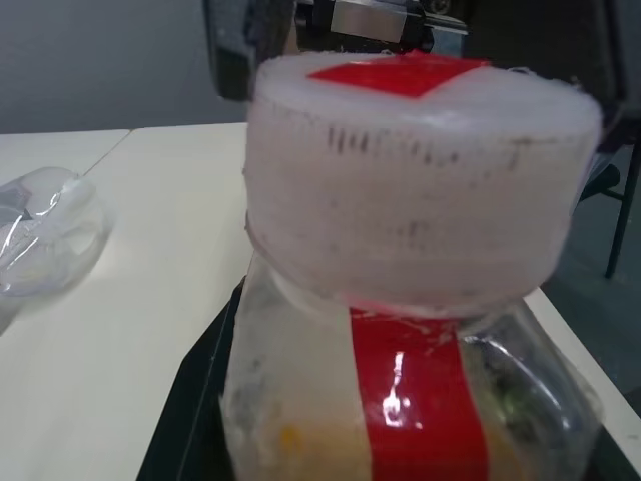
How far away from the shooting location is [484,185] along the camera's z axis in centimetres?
6.3

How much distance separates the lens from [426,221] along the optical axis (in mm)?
65

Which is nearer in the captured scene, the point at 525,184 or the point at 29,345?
the point at 525,184

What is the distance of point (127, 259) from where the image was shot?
29.9cm

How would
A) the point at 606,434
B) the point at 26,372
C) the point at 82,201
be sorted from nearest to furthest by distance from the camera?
the point at 606,434, the point at 26,372, the point at 82,201

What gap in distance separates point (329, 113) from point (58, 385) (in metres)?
0.221

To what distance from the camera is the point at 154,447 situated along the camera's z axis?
0.184ft

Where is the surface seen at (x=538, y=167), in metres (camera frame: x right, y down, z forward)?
(0.036, -0.012, 0.064)

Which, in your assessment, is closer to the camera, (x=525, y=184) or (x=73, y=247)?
(x=525, y=184)

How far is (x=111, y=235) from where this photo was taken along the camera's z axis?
0.328m

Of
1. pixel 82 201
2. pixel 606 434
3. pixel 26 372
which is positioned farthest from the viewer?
pixel 82 201

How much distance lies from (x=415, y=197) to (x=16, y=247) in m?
0.289

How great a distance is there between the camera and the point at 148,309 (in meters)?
0.251

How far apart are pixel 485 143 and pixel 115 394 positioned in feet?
0.694

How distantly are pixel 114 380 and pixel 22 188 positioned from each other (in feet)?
0.530

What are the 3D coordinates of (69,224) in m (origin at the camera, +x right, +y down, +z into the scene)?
(-0.185, -0.014, 0.289)

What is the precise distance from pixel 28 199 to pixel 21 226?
0.069ft

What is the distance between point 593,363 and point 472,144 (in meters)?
0.203

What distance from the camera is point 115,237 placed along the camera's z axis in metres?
0.325

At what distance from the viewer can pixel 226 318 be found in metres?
0.070

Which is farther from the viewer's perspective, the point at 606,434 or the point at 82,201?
the point at 82,201

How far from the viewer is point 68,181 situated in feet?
0.946

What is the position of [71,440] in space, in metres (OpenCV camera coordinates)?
(-0.114, 0.091, 0.180)
